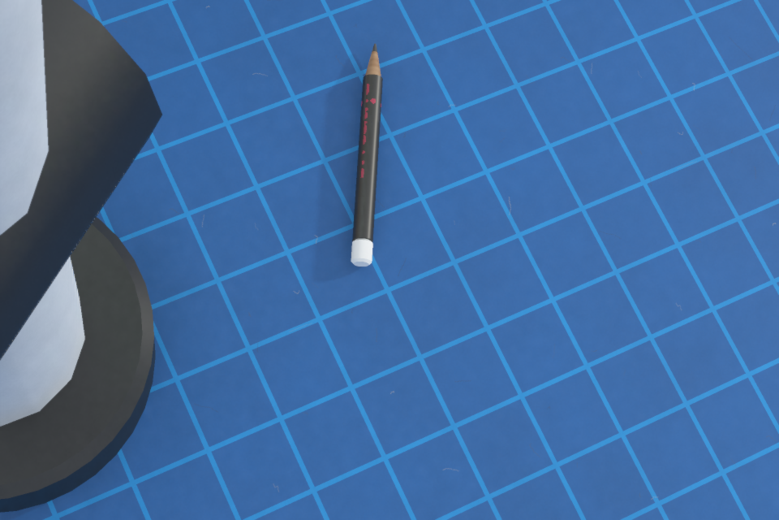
**Check which of the pen at <367, 163> and the spot at <1, 500> is farther from the camera.**
The pen at <367, 163>.

**Tell which is farther away: the spot at <50, 295> or the spot at <506, 519>.**
The spot at <506, 519>.

**The spot at <87, 410> is how far from the camera?**
49 centimeters.

**Has the spot at <266, 454> got more than 100 centimeters of space between it and the camera? Write 1 for yes and 0 for no.**
0

**Compute the depth of the spot at <363, 177> in camera coordinates.**
56 centimeters.

**So how far away from us is the spot at <135, 327> in this picture?**
50 centimeters.

